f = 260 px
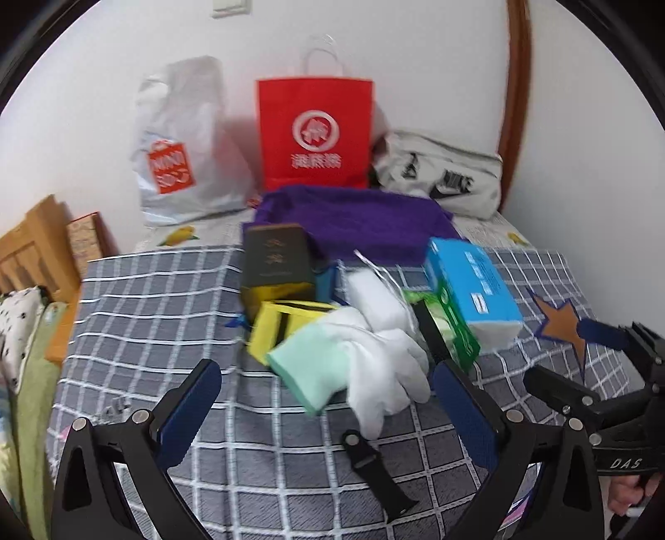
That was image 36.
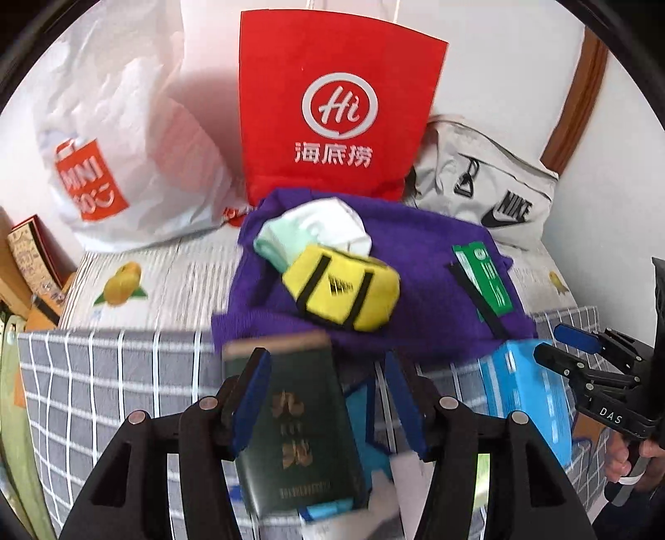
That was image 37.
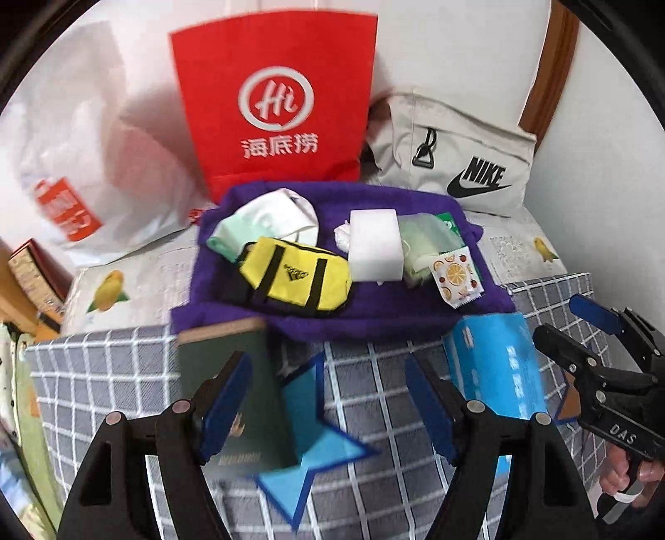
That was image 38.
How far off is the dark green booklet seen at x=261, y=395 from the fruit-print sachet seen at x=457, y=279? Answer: 23.8 centimetres.
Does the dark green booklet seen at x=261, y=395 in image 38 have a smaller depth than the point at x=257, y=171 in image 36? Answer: Yes.
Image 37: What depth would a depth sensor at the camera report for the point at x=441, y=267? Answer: 32.2 centimetres.
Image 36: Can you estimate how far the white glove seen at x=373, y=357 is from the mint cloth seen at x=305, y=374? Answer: 6.3 centimetres.
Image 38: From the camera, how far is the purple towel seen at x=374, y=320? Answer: 22.8 centimetres.
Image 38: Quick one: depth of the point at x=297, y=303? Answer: 23.7 centimetres.
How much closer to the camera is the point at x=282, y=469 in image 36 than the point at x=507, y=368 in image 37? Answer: 3.3 centimetres.
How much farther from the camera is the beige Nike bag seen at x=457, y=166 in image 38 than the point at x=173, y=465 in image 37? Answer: 16.8 centimetres.
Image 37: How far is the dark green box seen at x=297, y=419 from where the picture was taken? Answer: 14.3 centimetres.
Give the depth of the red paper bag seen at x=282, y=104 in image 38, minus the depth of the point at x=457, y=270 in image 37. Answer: -8.5 centimetres.
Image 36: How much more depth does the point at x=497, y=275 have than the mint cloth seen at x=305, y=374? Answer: 6.5 centimetres.
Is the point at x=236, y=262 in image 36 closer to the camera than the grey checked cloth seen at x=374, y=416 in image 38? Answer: No.
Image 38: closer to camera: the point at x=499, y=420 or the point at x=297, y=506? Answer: The point at x=499, y=420.
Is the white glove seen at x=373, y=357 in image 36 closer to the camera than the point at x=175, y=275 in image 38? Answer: Yes.
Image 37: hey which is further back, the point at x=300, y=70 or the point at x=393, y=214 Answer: The point at x=393, y=214.
